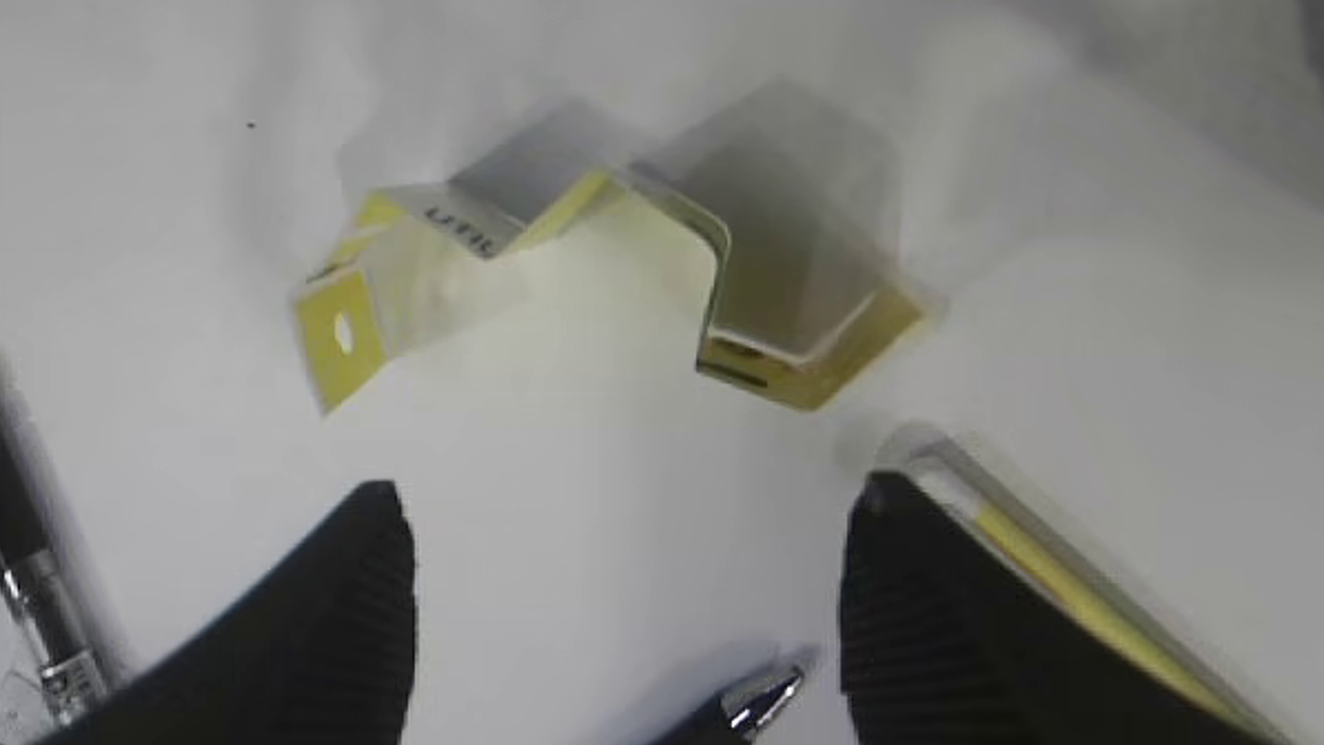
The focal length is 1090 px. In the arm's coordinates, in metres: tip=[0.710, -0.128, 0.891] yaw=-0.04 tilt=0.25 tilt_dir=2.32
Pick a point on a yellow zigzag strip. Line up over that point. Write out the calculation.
Yellow zigzag strip: at (786, 375)
Spot straight below the gripper: (695, 290)
Error right in the picture ≈ 0.018 m
Error up in the picture ≈ -0.010 m
Picture right, in the arm's axes = (cos(yaw), sin(yaw)) = (cos(-0.04), sin(-0.04)) = (0.999, -0.040)
Picture up, in the arm's axes = (-sin(yaw), cos(yaw)) = (0.040, 0.999)
Move = error right * picture right + error up * picture up = 0.018 * (0.999, -0.040) + (-0.010) * (0.040, 0.999) = (0.018, -0.011) m
New position = tip + move = (0.710, -0.128) + (0.018, -0.011) = (0.728, -0.139) m
Length of the move = sqrt(0.018^2 + (-0.011)^2) = 0.021 m
Lined up to begin with (within 0.02 m)? 0.021 >= 0.02, so no
